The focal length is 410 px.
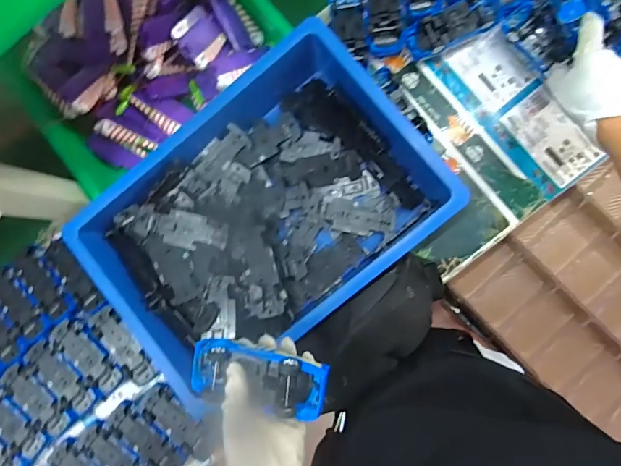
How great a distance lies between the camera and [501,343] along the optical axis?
802 mm

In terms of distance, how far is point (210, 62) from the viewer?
59.5cm

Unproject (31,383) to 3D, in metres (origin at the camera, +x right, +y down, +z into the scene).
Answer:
(-0.430, 0.231, 0.636)

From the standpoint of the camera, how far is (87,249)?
55.8 centimetres

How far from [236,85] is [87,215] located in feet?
0.874

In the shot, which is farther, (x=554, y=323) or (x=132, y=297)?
(x=554, y=323)

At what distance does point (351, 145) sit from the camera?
1.962ft

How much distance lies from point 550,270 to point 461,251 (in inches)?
12.89

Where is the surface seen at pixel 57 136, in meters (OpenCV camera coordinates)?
(-0.361, -0.138, 0.589)

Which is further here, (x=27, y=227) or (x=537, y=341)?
(x=537, y=341)

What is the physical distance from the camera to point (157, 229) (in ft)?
1.903

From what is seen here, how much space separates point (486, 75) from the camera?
0.617 meters

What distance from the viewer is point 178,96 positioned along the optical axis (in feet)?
2.053

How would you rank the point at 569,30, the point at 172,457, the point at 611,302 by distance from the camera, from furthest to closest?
the point at 611,302
the point at 172,457
the point at 569,30

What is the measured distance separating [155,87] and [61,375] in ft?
1.514

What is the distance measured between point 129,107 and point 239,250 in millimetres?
281

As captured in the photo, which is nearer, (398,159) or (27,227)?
(398,159)

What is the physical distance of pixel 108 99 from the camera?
2.058 feet

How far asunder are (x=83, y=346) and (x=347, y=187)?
469 millimetres

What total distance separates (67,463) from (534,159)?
83.3cm

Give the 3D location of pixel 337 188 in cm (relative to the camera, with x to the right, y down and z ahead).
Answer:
(4.0, -6.6, 61.4)

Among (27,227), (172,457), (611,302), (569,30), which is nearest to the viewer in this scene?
(569,30)

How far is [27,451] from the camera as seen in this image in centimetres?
64.1
